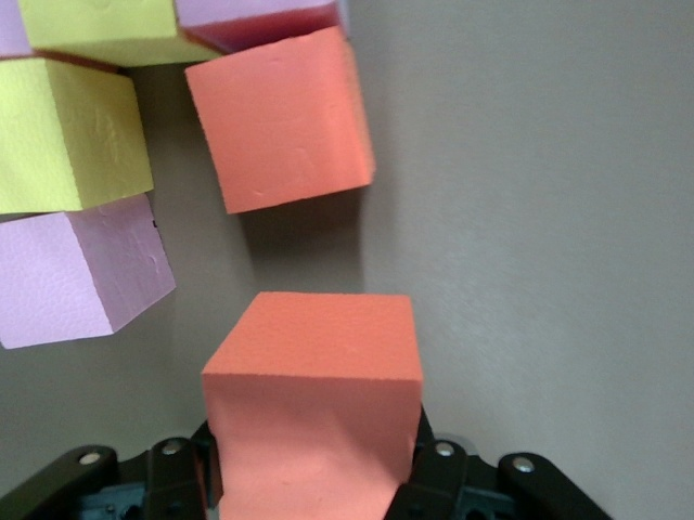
Prompt: For this image, is the point at 222,325 less than 10 centimeters away from the camera? Reply YES or NO.
Response: NO

Prompt: Estimate depth: the point at 614,339.
Response: The point at 614,339 sits about 24.0 centimeters away.

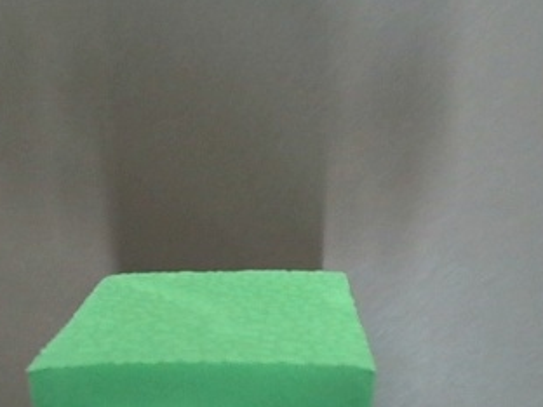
Prompt: For this image, is the point at 94,334 less than 23 centimeters away from the camera? Reply YES or NO.
Response: YES

Prompt: Estimate depth: the point at 101,251.
Response: The point at 101,251 sits about 20.9 centimeters away.

